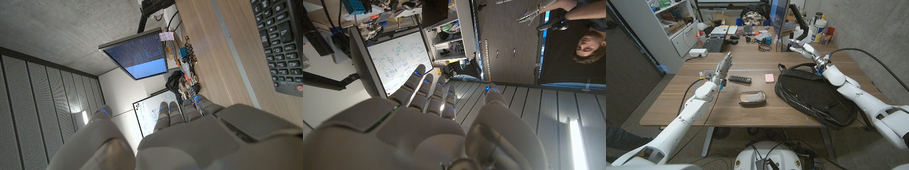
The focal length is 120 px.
Need to know how much deeper the spot at pixel column 137, row 43 is than the remote @ column 284, row 40.
a) 58 cm b) 34 cm c) 100 cm
a
Compare the spot at pixel column 114, row 24 with the spot at pixel column 109, row 74: which one is closer to the camera?
a) the spot at pixel column 114, row 24 b) the spot at pixel column 109, row 74
a
What's the distance to the spot at pixel column 100, row 39 from the camera position?
a) 62 cm b) 99 cm c) 158 cm d) 253 cm
c
From the camera, how far is the spot at pixel column 136, row 77?
a) 53 cm b) 122 cm c) 35 cm d) 80 cm
b
distance from camera to the spot at pixel column 143, row 42?
a) 71 cm b) 128 cm
a
If I'm looking through this camera, how far away is the spot at pixel column 68, row 61?
a) 179 cm b) 117 cm c) 419 cm d) 274 cm
a
